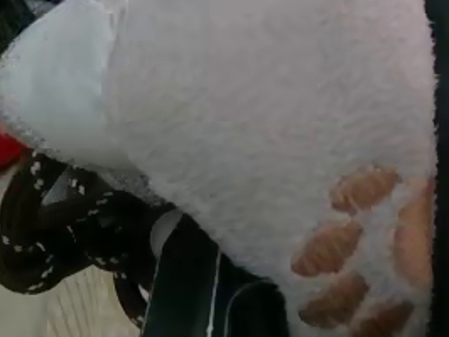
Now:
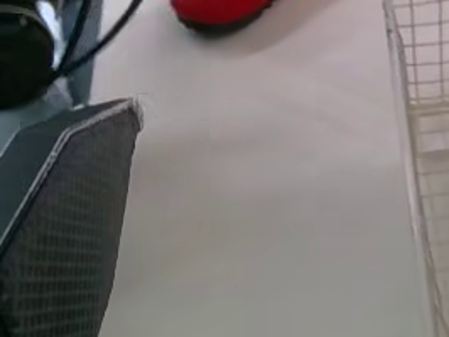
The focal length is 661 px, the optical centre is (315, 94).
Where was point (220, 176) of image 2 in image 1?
out of view
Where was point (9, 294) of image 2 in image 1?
on the gripper
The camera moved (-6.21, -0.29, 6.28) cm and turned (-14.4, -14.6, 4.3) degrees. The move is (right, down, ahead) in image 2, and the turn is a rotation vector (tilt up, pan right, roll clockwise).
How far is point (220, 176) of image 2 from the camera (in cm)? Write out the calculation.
In image 1: out of view, so can't triangulate
Depth by eye ≈ 37.7 cm
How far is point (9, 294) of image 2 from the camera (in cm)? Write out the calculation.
In image 1: it moves with the camera, so can't triangulate
Depth by eye ≈ 6.1 cm
